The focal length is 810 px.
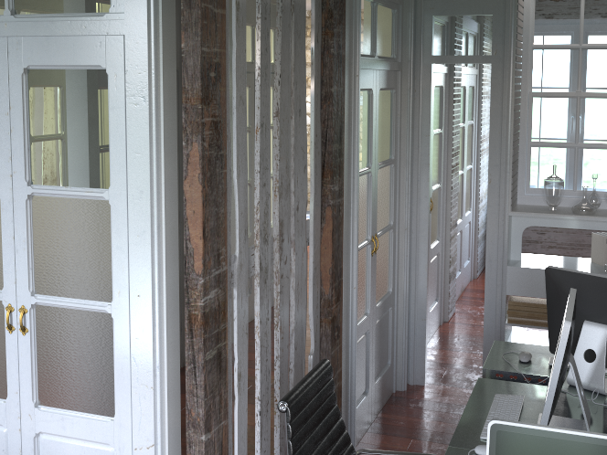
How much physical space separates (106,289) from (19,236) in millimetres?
419

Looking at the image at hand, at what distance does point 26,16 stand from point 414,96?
277 centimetres

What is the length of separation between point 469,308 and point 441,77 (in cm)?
221

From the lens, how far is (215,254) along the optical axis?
267 centimetres

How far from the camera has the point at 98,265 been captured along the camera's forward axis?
122 inches

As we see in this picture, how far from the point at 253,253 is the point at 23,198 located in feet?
2.99

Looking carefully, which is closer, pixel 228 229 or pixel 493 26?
pixel 228 229

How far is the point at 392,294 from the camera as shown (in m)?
5.17

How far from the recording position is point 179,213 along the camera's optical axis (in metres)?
5.62

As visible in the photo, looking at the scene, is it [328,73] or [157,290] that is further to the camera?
[328,73]

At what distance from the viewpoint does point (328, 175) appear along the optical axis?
376 cm

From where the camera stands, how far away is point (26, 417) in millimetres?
3309

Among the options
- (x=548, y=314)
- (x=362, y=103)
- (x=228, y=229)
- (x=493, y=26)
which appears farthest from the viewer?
(x=493, y=26)

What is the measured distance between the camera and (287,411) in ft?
8.50

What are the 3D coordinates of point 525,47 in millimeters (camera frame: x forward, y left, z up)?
(5179, -1448, 1171)

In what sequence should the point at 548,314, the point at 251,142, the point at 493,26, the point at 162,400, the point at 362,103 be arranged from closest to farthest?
the point at 162,400, the point at 548,314, the point at 362,103, the point at 493,26, the point at 251,142

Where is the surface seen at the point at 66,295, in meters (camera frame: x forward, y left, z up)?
(3.16, 0.91, -0.26)

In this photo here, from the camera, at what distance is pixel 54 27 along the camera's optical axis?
2.96 metres

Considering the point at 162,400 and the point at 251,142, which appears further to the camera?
the point at 251,142

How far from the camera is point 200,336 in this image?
8.67ft

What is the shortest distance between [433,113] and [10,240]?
3.74 m

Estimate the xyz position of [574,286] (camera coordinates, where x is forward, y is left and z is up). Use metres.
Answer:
(3.47, -1.16, -0.25)

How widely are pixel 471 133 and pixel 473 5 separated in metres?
3.04
